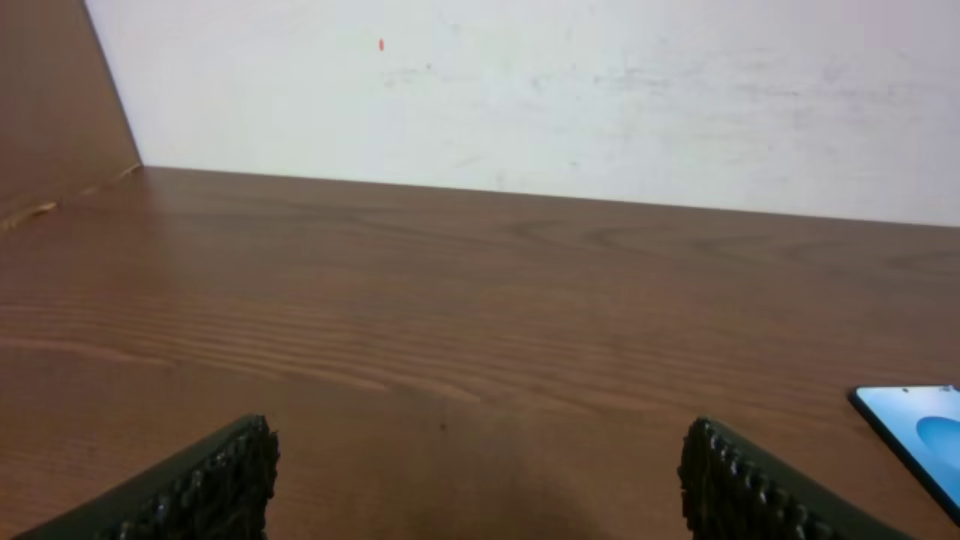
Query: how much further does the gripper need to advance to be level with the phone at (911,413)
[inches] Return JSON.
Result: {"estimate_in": 6.6}
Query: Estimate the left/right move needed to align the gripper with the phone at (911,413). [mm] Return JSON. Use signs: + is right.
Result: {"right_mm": 275}
